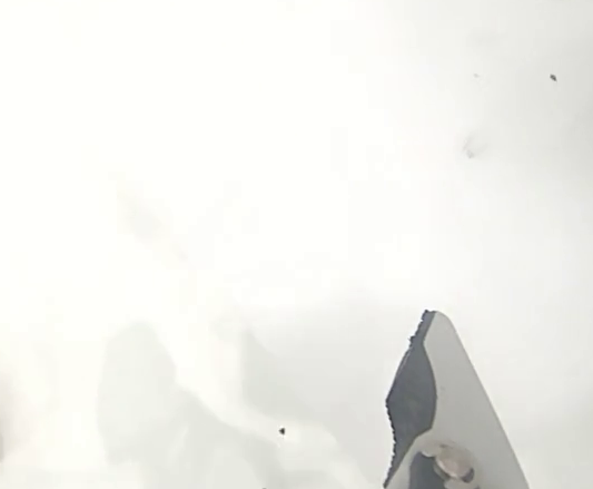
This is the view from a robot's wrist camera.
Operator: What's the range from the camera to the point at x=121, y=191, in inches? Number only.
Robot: 8.8
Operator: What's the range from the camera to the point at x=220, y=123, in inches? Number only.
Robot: 9.0
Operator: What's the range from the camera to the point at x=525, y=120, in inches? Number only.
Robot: 8.9
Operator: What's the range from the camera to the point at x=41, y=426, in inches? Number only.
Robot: 8.0
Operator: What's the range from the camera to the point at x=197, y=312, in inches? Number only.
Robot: 8.4
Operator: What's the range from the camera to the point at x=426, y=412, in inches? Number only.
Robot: 4.2
